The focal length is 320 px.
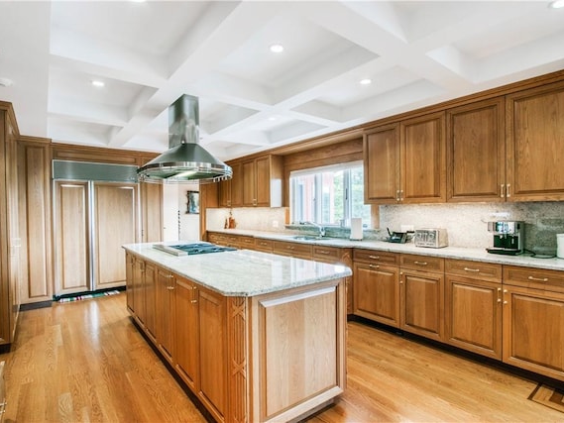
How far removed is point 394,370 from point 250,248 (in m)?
3.13

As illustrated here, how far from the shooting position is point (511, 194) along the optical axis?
2673 millimetres

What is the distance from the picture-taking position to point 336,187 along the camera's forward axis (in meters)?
4.74

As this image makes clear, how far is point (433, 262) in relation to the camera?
295cm

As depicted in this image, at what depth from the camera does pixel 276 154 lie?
535cm

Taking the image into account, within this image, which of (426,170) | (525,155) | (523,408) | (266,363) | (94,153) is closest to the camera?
(266,363)

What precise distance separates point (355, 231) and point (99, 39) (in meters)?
3.19

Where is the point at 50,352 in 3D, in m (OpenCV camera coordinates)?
(-2.16, 1.31, 3.00)

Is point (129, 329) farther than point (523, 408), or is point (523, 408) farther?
point (129, 329)

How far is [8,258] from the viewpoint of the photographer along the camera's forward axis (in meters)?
3.08

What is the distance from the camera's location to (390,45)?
2.00 m

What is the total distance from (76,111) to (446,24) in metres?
3.55

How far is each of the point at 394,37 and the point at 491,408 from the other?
2434 millimetres

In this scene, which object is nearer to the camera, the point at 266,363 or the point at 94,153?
the point at 266,363

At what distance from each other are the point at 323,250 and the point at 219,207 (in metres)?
3.38

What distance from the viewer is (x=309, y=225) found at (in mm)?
5023

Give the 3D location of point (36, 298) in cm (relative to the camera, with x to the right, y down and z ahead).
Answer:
(-337, 120, 442)

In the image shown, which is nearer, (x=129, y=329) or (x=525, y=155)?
(x=525, y=155)

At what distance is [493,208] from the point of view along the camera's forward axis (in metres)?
3.06

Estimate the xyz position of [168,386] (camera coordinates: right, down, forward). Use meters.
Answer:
(-0.85, 1.30, 2.39)

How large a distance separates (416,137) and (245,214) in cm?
394

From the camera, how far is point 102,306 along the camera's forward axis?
14.5 feet

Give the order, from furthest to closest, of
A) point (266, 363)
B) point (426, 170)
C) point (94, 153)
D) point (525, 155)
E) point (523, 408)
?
point (94, 153) > point (426, 170) > point (525, 155) > point (523, 408) > point (266, 363)
